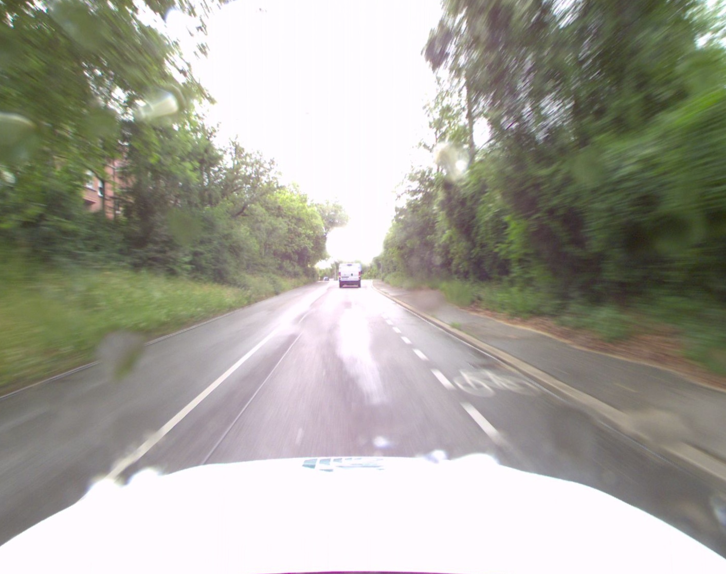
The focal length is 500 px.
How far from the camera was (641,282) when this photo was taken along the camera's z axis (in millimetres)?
9747

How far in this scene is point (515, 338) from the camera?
998 centimetres

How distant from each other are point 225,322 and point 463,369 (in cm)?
1158

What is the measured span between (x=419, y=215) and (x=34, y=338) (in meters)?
22.3

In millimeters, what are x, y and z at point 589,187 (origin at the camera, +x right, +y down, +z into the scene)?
(4161, -1818, 9433)

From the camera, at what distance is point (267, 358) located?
8832mm

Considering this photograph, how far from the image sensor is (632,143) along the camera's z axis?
29.6ft

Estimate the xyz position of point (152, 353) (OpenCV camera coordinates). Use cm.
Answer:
(-454, 140, 1052)

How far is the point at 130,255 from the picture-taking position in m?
20.6

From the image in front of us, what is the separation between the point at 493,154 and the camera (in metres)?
10.9

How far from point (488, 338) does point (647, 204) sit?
12.1ft

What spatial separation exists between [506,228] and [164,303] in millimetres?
11179

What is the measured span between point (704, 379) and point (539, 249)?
6.89 m

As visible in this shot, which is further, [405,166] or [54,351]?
[405,166]

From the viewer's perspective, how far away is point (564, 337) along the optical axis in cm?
957

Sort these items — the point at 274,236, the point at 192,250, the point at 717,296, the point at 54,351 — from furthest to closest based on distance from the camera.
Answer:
1. the point at 274,236
2. the point at 192,250
3. the point at 54,351
4. the point at 717,296

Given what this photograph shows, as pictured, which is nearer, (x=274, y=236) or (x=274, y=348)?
(x=274, y=348)

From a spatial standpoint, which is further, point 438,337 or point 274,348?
point 438,337

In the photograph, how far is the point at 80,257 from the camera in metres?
15.4

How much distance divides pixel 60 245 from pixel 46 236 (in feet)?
2.53

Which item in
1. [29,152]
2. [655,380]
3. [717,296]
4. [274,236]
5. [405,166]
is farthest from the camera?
[274,236]

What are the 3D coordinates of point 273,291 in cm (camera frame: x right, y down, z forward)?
(-688, 33, 3725)

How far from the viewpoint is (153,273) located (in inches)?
830
